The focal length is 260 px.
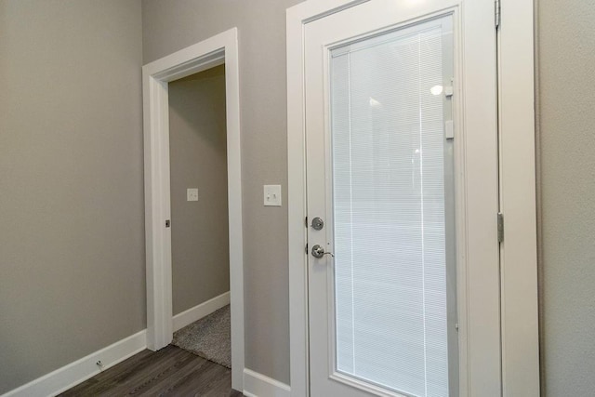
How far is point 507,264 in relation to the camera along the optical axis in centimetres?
95

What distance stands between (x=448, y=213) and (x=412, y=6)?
2.89ft

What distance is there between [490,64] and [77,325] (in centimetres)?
270

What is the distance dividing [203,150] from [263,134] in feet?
4.42

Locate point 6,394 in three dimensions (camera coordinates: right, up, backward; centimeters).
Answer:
(-162, -109, -146)

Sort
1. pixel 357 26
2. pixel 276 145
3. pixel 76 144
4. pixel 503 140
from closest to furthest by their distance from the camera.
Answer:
1. pixel 503 140
2. pixel 357 26
3. pixel 276 145
4. pixel 76 144

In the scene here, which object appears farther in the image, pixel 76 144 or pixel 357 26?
pixel 76 144

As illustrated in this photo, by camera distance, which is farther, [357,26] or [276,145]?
[276,145]

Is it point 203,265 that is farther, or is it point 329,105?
point 203,265

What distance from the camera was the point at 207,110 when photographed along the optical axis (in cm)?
269

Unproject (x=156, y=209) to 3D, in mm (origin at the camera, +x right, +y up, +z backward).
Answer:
(-1116, -88, -2070)

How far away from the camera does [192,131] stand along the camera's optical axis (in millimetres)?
2514

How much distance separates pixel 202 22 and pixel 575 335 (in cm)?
231

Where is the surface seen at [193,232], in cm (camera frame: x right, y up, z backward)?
(-101, -34, -255)

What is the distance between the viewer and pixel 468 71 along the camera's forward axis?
1.00 metres

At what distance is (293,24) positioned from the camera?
1391mm

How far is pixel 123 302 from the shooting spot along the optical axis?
2014mm

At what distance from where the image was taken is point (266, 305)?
154 cm

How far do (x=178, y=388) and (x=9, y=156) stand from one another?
1.70 m

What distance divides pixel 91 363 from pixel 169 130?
71.4 inches

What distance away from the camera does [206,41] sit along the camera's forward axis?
1710 mm

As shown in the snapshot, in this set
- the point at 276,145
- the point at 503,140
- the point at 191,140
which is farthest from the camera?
the point at 191,140

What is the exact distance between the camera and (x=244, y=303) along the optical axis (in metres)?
1.61
